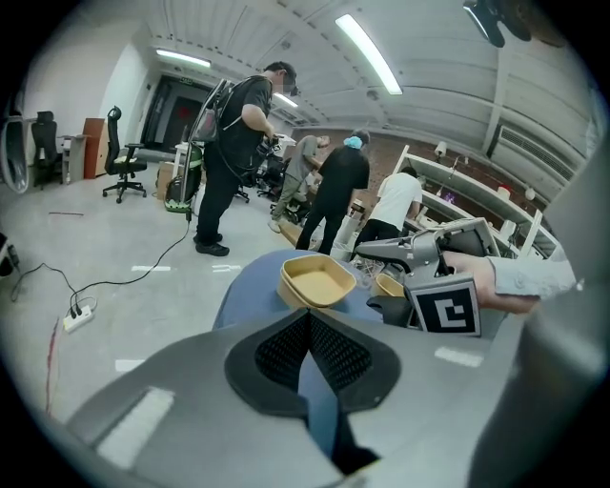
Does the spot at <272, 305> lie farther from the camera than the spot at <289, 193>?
nope

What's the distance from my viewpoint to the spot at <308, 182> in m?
2.61

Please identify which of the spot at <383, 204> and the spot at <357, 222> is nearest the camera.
spot at <383, 204>

